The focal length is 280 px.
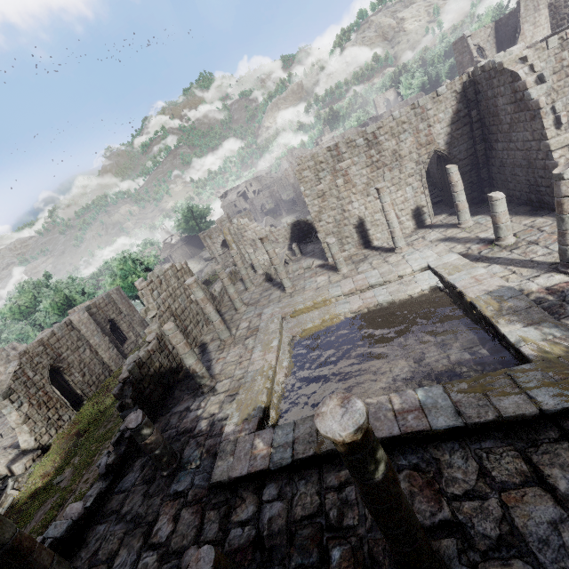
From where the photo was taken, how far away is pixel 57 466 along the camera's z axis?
15.8 metres

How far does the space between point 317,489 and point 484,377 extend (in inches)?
187

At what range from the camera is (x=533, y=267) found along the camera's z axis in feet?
32.9

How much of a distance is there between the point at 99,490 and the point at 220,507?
16.2 ft

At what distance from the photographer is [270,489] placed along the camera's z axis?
7109 millimetres

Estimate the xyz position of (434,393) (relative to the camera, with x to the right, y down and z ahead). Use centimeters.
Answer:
(368, 268, 700)

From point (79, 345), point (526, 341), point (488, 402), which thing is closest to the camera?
point (488, 402)

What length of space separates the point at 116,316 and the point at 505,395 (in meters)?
29.7

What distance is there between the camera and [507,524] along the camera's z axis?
4.71 metres

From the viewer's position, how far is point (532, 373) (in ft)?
21.0

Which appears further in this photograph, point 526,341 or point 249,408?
point 249,408

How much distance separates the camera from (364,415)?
2.98 metres

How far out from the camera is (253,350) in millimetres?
13094

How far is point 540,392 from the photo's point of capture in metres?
5.97

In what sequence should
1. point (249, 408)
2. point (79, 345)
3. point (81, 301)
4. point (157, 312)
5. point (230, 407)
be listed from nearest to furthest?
1. point (249, 408)
2. point (230, 407)
3. point (157, 312)
4. point (79, 345)
5. point (81, 301)

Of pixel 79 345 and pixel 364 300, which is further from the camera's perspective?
pixel 79 345

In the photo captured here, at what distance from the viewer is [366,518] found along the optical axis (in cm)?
561

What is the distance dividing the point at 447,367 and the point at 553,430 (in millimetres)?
2764

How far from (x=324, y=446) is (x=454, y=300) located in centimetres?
742

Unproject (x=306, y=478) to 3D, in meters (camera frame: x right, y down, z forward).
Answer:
(0.53, 4.71, 6.90)

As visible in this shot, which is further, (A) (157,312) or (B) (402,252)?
(B) (402,252)

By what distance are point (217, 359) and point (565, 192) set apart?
1452 cm

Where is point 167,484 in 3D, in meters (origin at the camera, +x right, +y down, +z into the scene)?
(-3.60, 6.17, 8.75)
